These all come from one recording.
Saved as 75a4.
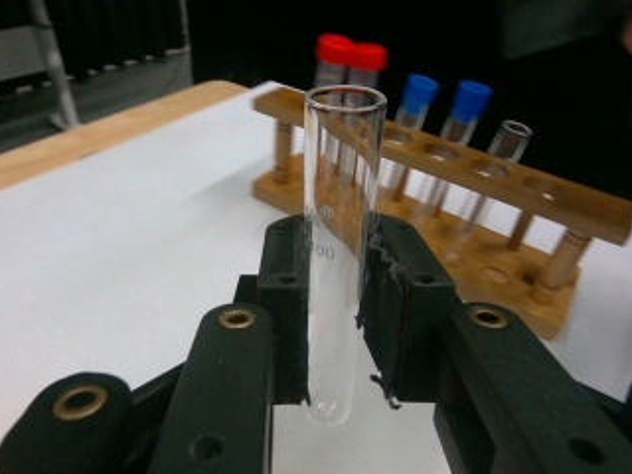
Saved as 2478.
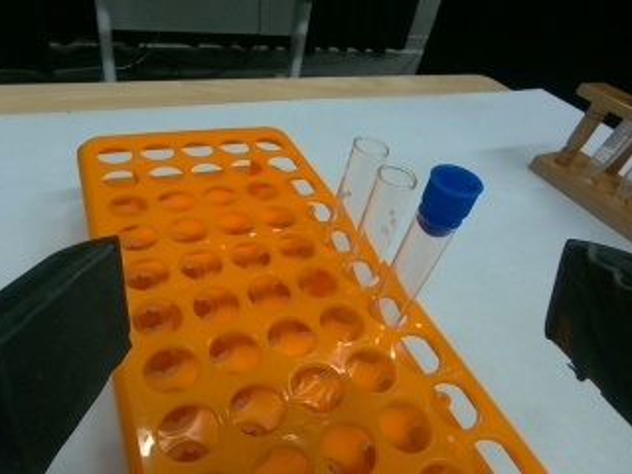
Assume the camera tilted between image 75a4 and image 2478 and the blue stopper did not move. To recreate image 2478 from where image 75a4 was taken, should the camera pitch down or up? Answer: up
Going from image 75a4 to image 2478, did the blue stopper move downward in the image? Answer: yes
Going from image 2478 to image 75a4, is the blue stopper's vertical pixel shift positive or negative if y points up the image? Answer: positive
